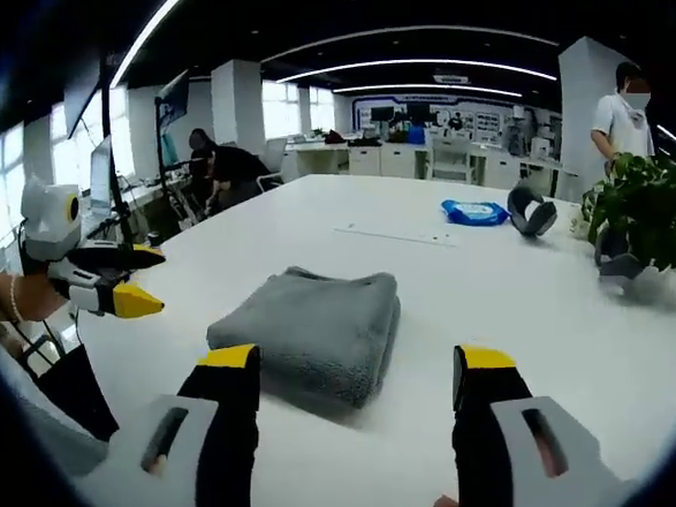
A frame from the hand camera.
Range to the surface at (245, 88)?
A) 3.5 metres
B) 7.5 metres
A
How far from the camera would you say the surface at (408, 203) is?
A) 0.7 metres
B) 0.4 metres
A
Of the surface at (156, 191) and the surface at (542, 164), which sits deeper in the scene?
A) the surface at (542, 164)
B) the surface at (156, 191)
A
Looking at this photo, is the surface at (479, 90) farther from the camera than the surface at (400, 137)?
A) No
B) Yes
B
What's the distance between the surface at (400, 137) and the surface at (479, 90)?
A) 1.2 metres
B) 2.5 metres
C) 3.7 metres
D) 1.7 metres
C
How far is the surface at (245, 88) located from the surface at (408, 203)?
A) 4.5 metres
B) 2.6 metres
A
